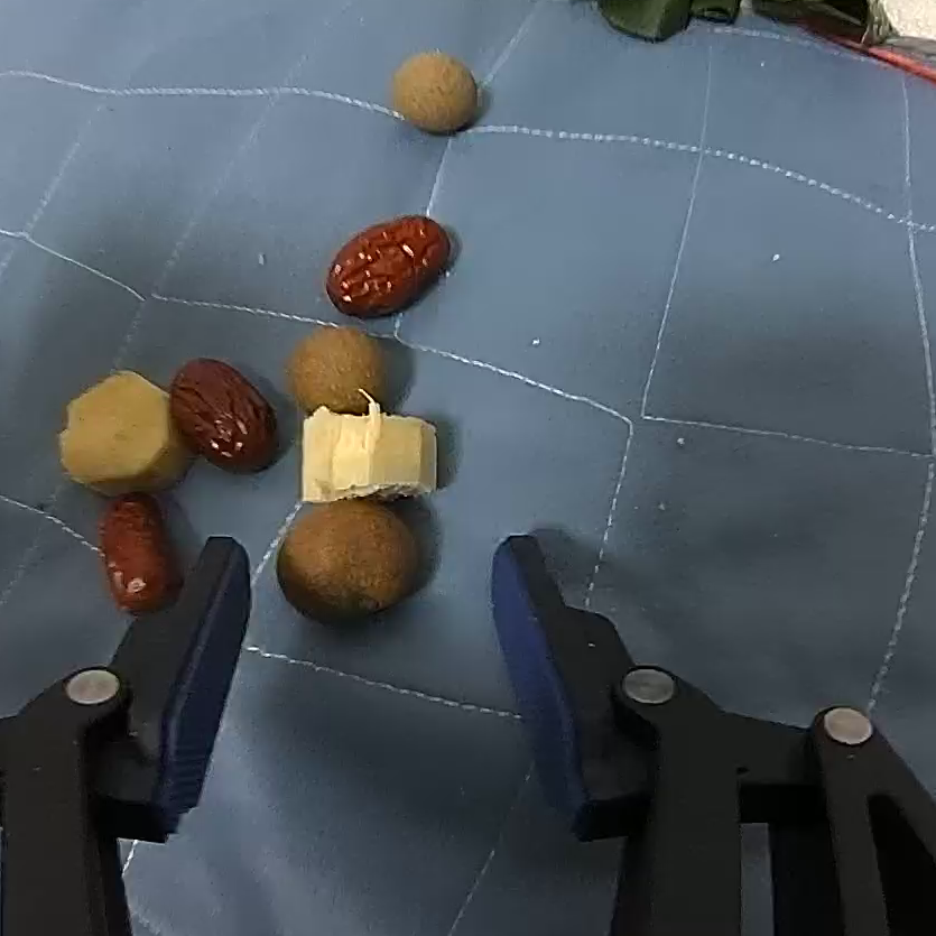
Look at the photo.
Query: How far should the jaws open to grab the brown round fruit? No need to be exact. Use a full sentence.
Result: The brown round fruit has a width of 3 cm.
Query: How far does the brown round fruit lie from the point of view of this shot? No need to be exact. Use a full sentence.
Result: The distance from the camera to the brown round fruit is 12 cm.
